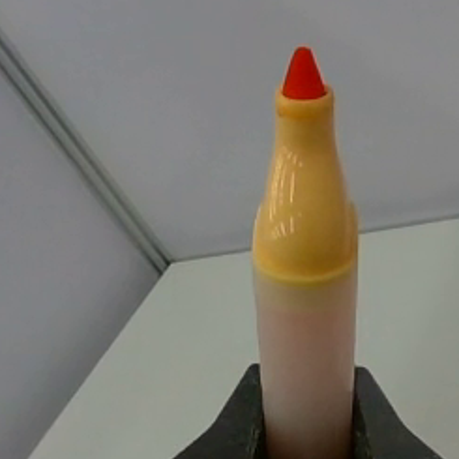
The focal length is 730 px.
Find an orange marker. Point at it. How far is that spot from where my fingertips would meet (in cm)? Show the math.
Where the fingertips would meet: at (307, 383), depth ≈ 14.9 cm
Orange marker: at (306, 227), depth ≈ 9.0 cm
Forward = object depth - fingertip depth = 9.0 - 14.9 = -5.9 cm
Right of the fingertips ≈ 0.1 cm
Down from the fingertips ≈ -2.7 cm
Straight-line distance = sqrt(forward^2 + right^2 + down^2) = sqrt((-5.9)^2 + 0.1^2 + (-2.7)^2) = 6.5 cm
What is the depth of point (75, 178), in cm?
116.1
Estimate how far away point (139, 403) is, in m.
0.957
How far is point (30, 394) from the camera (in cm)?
106.7
